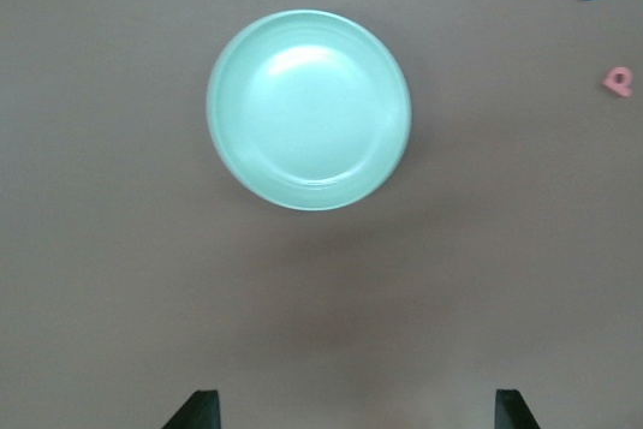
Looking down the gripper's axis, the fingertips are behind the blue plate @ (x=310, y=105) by 333 millimeters.
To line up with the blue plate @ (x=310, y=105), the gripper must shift left.
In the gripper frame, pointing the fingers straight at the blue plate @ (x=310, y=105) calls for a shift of 71 millimeters left and 157 millimeters up.
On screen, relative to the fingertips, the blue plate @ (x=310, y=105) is higher.
